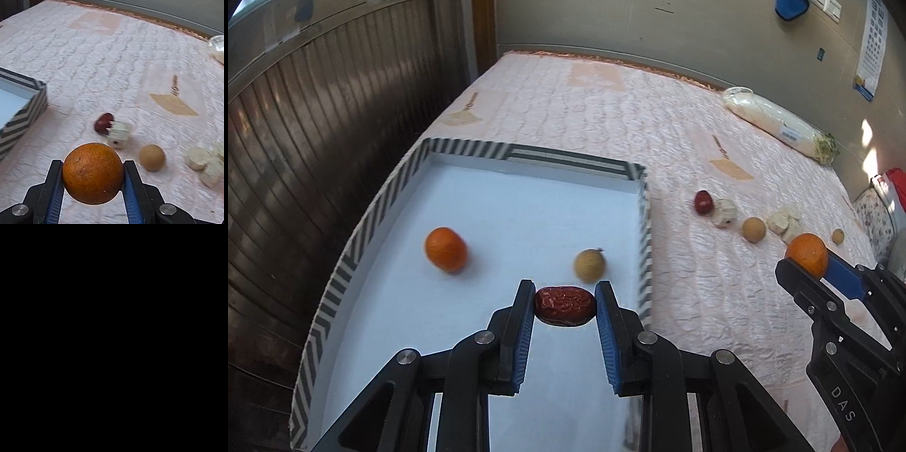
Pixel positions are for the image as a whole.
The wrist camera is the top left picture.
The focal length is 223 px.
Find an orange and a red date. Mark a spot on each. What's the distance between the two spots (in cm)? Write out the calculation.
Orange: at (92, 172), depth ≈ 10.1 cm
Red date: at (103, 123), depth ≈ 24.6 cm
Offset in the image plane ≈ 2.1 cm
Depth offset = 24.6 − 10.1 = 14.5 cm
Total distance = √(offset in the image plane² + depth offset²) = √(2.1² + 14.5²) = 14.7 cm
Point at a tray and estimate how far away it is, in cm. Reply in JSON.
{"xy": [0, 144], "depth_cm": 20.3}
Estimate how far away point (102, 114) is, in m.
0.277
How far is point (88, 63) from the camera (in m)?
0.363
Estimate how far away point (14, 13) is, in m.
0.713
